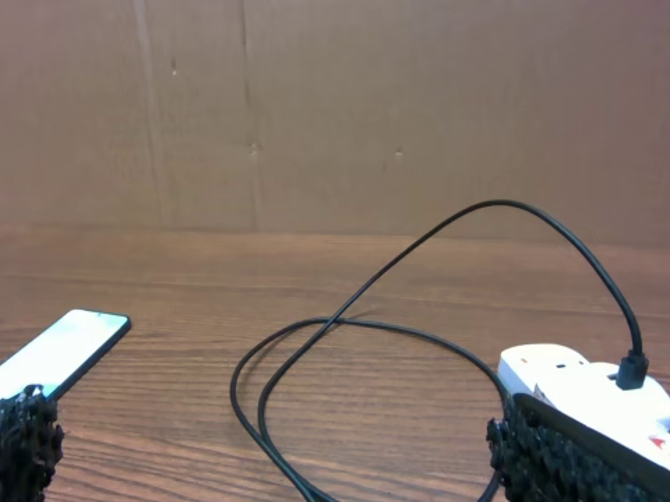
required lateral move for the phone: left
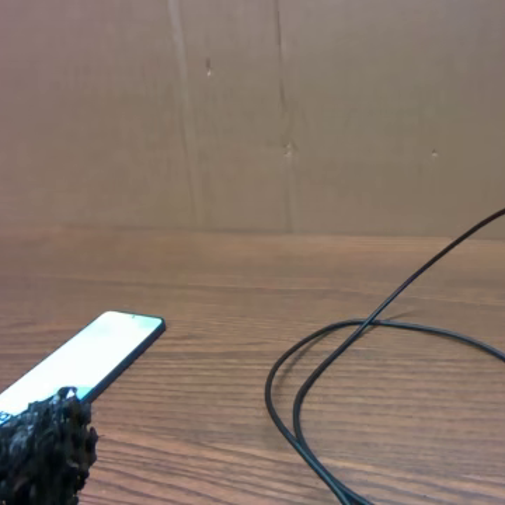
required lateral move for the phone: left
